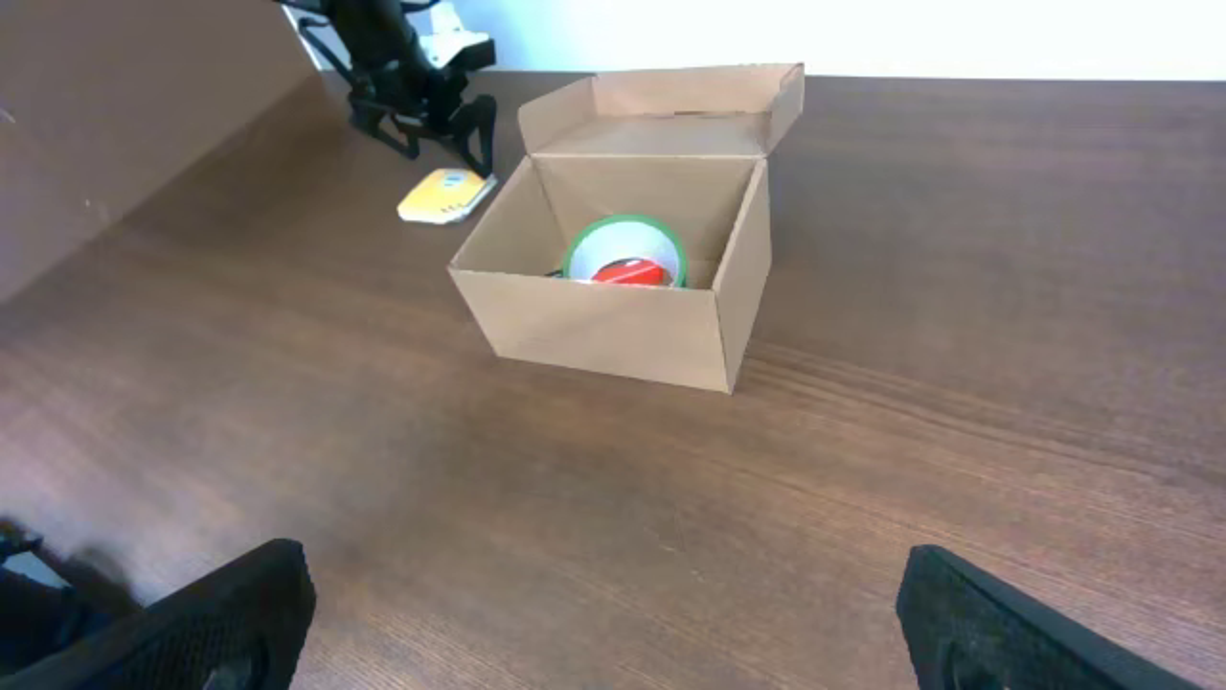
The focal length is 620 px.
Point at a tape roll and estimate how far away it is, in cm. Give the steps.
Position in the image: (623, 238)
Endpoints: (571, 244), (684, 253)
Size in pixels = √((684 - 571)² + (253 - 244)²) = 113 px
Physical size ≈ 8.5 cm
Distance = focal length × physical size / size in pixels = 620 × 8.5 / 113 = 46.6 cm
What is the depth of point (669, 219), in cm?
49.9
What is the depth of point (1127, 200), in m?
0.458
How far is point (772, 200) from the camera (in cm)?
55.4
